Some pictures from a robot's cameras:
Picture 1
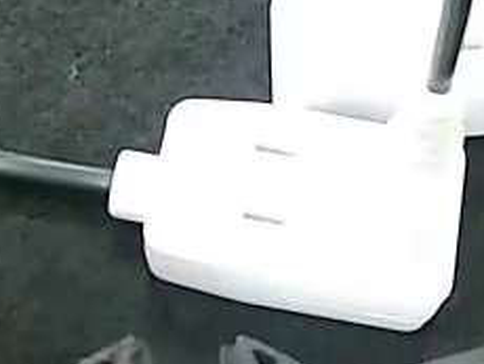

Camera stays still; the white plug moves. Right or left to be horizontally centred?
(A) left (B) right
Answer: (A)
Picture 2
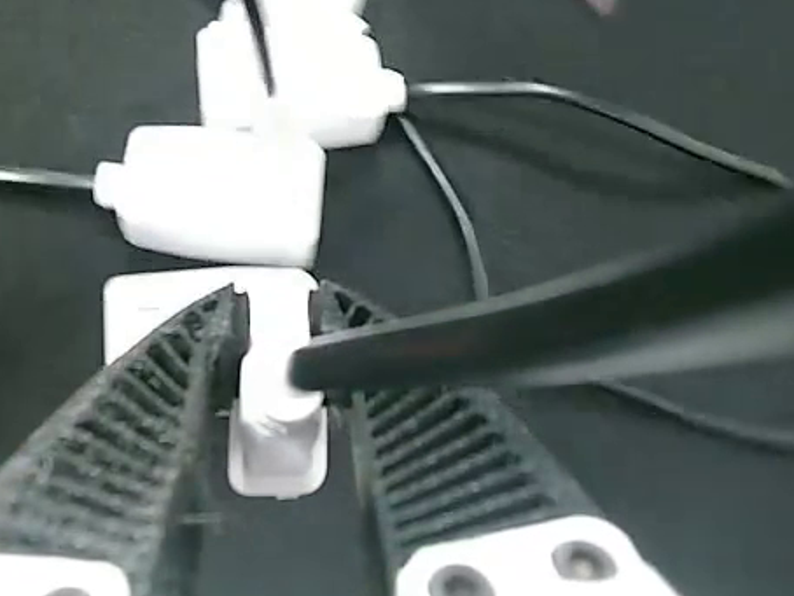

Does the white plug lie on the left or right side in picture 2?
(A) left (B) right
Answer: (A)
